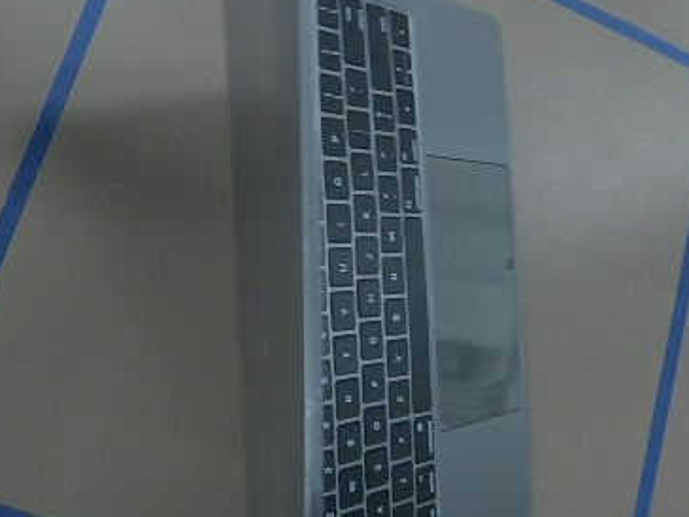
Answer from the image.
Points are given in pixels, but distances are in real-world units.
**How far from the point at column 482, row 219 is the point at column 159, row 106?**
Around 20.0 cm

**Could you figure out which of the point at column 482, row 219 and the point at column 95, row 76 is farther away?**
The point at column 482, row 219

**What's the camera depth reading for the point at column 350, row 446?**
Around 47.1 cm

**If I'm looking through this camera, how far away is the point at column 338, row 285?**
Around 47.7 cm

